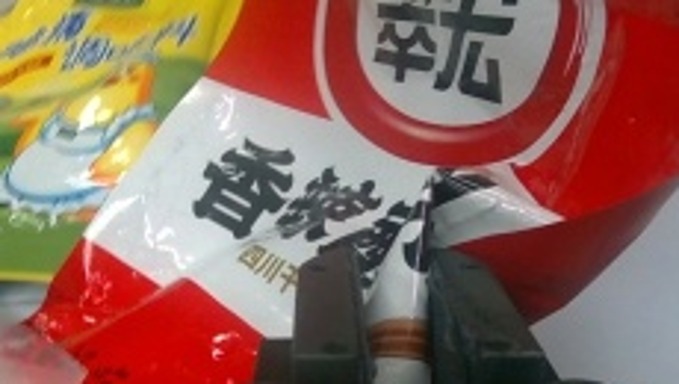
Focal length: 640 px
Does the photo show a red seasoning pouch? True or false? True.
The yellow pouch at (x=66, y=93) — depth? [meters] 0.244 m.
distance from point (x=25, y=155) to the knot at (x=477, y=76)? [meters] No knot visible.
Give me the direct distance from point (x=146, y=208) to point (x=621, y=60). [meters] 0.123 m.
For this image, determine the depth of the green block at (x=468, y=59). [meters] No green block visible.
